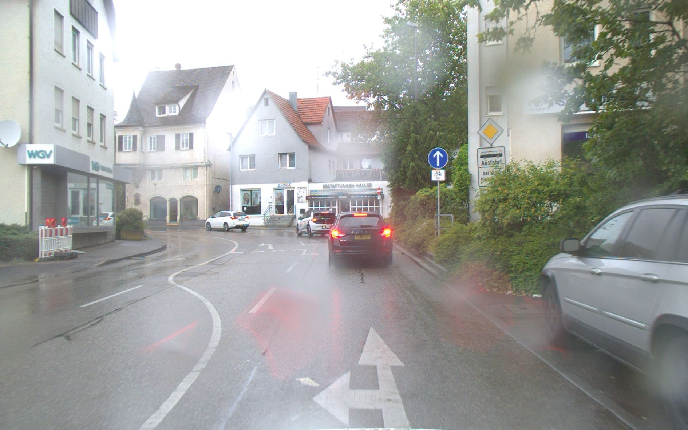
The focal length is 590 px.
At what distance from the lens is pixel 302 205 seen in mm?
51353

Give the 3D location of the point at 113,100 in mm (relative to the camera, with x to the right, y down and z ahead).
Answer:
(-11734, -5568, 30052)

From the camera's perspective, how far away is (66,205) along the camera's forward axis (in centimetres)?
2228

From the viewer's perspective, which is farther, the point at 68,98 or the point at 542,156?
the point at 68,98

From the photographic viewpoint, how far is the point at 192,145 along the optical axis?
55.2 metres

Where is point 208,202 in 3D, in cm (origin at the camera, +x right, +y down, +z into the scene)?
(-1258, -106, 5470)

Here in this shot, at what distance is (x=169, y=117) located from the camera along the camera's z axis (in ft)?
188

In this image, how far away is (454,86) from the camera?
33727 mm

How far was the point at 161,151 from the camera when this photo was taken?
56.4 metres

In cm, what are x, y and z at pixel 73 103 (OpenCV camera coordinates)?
(-1107, -435, 2413)

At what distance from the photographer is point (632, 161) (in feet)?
28.1

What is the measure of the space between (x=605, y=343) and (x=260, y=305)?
5.82 m

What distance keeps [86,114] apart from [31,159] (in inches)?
224

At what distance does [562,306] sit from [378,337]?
2205 millimetres

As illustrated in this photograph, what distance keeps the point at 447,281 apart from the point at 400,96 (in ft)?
86.3

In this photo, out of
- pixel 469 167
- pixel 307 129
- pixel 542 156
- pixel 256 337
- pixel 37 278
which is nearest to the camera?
pixel 256 337

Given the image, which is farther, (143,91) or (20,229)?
(143,91)

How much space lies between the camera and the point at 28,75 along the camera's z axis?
20764 millimetres

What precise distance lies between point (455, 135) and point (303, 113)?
27533mm

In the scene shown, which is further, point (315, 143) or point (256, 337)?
point (315, 143)

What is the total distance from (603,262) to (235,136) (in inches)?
2255

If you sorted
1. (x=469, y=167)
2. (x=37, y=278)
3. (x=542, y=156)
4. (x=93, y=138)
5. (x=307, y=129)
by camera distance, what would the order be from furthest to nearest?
1. (x=307, y=129)
2. (x=93, y=138)
3. (x=469, y=167)
4. (x=37, y=278)
5. (x=542, y=156)

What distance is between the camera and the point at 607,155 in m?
10.0
